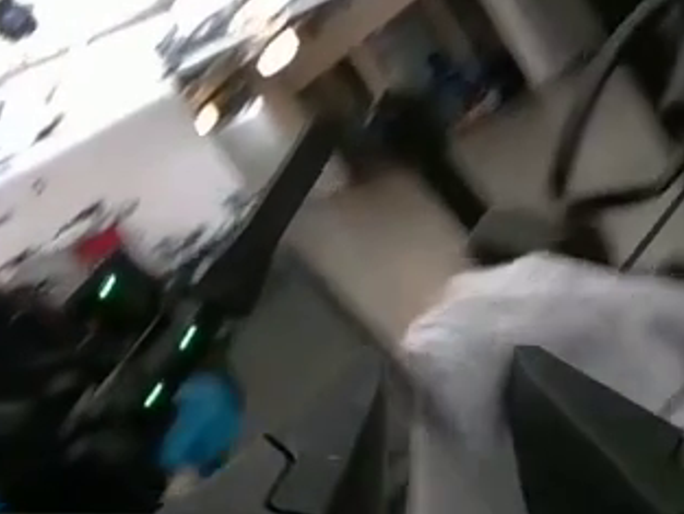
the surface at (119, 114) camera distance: 4.665 m
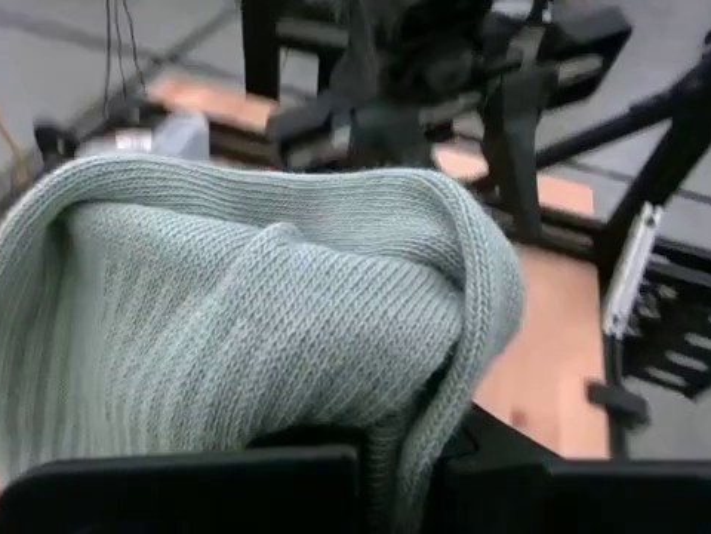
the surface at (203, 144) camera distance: 0.693 m
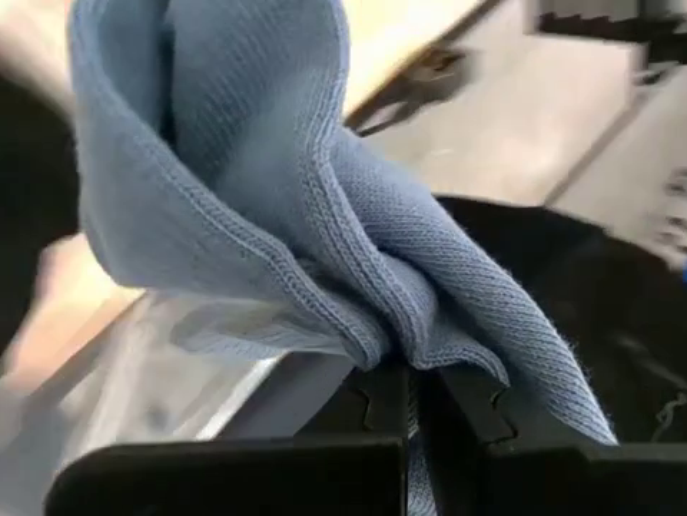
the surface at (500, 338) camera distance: 0.086 m
